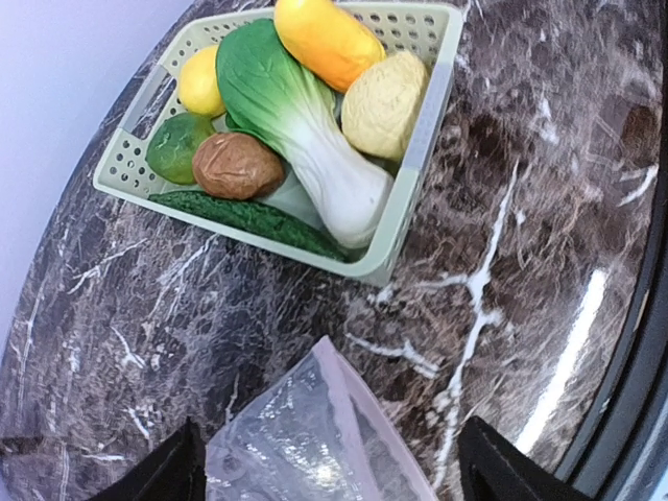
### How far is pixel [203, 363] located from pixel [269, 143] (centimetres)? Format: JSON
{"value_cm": 19.3}

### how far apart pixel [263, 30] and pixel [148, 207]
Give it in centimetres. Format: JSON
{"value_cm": 18.0}

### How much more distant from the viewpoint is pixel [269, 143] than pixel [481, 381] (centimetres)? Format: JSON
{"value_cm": 6.0}

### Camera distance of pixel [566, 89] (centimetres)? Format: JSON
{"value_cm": 24.0}

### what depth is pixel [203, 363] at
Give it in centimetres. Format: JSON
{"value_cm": 28.8}

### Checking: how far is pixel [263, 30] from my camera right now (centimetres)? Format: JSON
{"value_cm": 27.0}

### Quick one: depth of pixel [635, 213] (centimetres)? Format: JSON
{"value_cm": 19.6}

